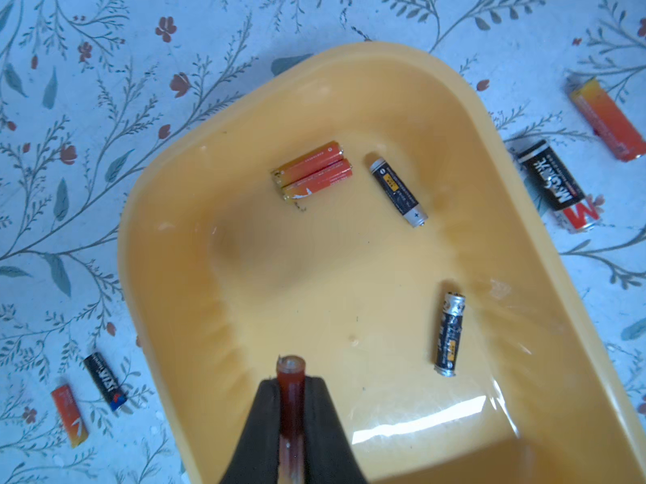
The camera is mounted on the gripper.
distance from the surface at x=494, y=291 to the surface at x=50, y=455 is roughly 0.340 meters
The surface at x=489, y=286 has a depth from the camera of 0.147 meters.
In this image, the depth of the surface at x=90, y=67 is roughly 0.189 meters.
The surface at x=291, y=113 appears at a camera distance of 0.130 meters.
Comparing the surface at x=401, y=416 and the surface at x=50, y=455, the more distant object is the surface at x=50, y=455.
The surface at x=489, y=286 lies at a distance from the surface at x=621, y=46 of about 0.132 meters.
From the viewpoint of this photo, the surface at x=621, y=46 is 0.151 meters away.
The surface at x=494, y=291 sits 0.143 meters from the camera.
